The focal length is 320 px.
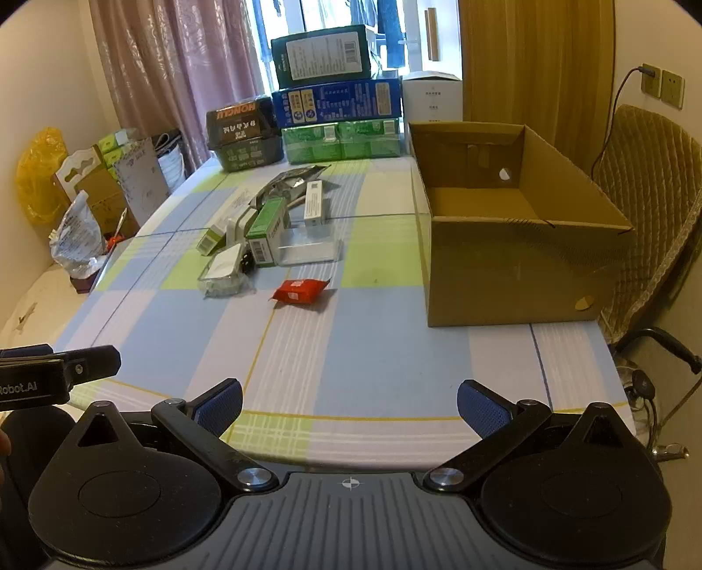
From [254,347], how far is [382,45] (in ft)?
7.622

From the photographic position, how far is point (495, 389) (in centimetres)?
28.2

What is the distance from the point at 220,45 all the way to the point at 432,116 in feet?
4.601

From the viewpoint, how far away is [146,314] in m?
0.424

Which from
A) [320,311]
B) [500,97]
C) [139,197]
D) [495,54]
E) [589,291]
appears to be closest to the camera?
[589,291]

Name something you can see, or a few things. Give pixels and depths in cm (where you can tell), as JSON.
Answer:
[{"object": "flat clear case", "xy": [306, 250]}, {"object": "narrow white box", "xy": [314, 204], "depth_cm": 50.1}, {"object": "dark container", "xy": [243, 133], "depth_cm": 68.0}, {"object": "open cardboard box", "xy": [514, 229], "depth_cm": 24.9}, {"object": "red packet", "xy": [299, 290], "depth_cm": 37.7}, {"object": "green box", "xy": [266, 231], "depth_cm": 42.9}]

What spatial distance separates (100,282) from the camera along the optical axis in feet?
1.685

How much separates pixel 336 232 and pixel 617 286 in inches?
30.06

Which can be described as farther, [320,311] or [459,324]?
[320,311]

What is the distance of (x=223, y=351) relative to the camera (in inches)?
14.11

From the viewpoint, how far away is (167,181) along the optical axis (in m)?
1.484

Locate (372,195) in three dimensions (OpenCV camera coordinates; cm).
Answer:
(4.2, -19.7, 57.6)

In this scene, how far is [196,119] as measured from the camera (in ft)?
4.956

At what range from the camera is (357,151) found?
2.261 feet

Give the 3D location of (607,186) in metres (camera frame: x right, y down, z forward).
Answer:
(0.733, -0.335, 0.675)

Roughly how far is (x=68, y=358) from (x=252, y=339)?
0.793 feet

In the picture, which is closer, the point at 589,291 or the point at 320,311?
the point at 589,291

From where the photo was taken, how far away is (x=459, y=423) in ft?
0.871
